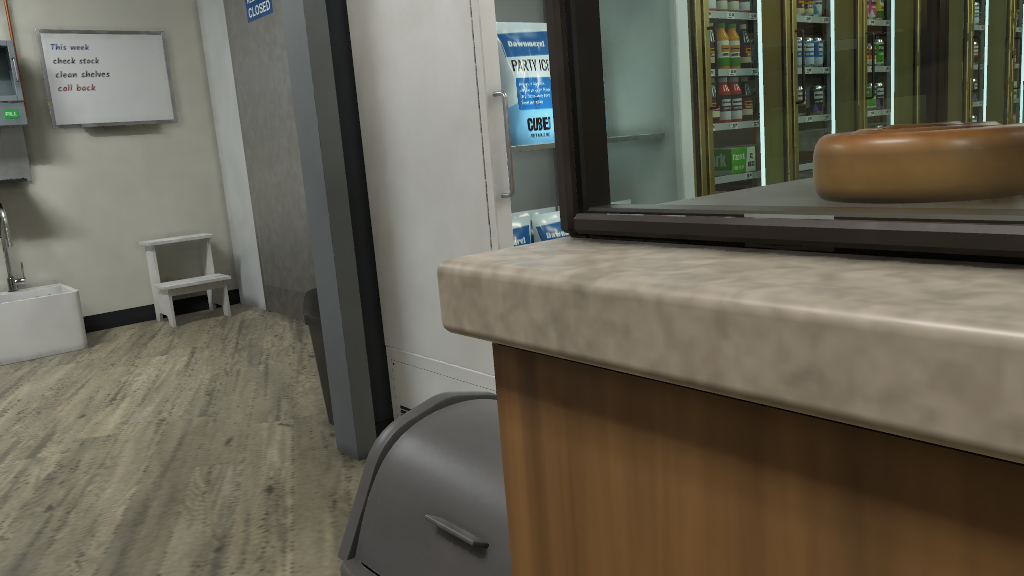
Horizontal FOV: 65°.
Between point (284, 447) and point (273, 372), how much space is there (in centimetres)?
100.4

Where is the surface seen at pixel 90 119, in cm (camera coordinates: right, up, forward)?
(-247.2, 98.8, 474.4)

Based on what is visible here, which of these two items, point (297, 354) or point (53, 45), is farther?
point (53, 45)

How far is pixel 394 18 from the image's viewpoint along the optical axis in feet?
7.015

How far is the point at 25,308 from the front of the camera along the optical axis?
419.5cm

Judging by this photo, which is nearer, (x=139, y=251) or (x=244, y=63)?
(x=244, y=63)

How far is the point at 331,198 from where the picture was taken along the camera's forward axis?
7.702 feet

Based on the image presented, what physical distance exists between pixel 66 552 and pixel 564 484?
83.15 inches

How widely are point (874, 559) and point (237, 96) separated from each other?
5.031 meters

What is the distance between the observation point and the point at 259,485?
2.364m

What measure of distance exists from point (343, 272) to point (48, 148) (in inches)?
125.83

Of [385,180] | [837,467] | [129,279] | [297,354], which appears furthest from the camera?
[129,279]

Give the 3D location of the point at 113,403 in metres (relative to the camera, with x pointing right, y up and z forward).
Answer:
(-1.636, -0.474, 3.322)

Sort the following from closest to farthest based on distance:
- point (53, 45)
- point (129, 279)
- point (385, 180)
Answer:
point (385, 180), point (53, 45), point (129, 279)

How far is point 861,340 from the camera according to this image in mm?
223

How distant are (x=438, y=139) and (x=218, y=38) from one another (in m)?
3.437

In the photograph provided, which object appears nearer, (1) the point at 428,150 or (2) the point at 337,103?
(1) the point at 428,150

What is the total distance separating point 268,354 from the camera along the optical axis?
3.937 metres

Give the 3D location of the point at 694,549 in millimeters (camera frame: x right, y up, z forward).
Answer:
(71, -101, 313)

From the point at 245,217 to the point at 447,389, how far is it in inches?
128.96

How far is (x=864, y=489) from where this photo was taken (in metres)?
0.253

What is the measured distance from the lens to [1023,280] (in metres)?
0.240

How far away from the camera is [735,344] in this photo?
256 millimetres
